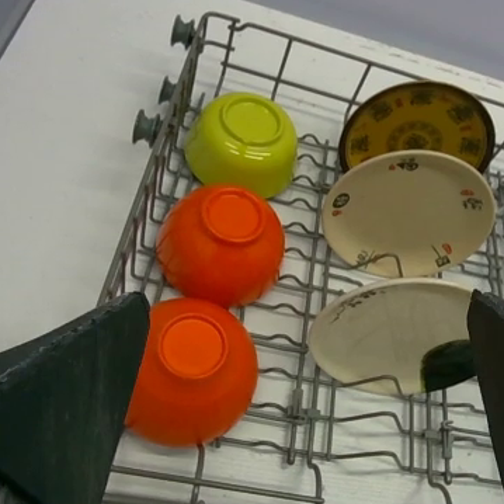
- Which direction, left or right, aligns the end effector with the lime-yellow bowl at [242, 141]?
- left
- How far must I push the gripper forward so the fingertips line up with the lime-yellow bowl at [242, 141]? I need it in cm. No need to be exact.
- ~31 centimeters
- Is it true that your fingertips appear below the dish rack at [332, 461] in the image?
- no
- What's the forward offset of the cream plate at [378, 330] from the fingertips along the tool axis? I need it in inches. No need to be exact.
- ~6 inches
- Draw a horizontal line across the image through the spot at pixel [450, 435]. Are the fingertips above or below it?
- above
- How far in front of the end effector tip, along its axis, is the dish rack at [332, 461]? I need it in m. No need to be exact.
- ~0.07 meters
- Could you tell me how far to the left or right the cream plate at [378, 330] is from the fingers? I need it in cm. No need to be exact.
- right 4 centimeters
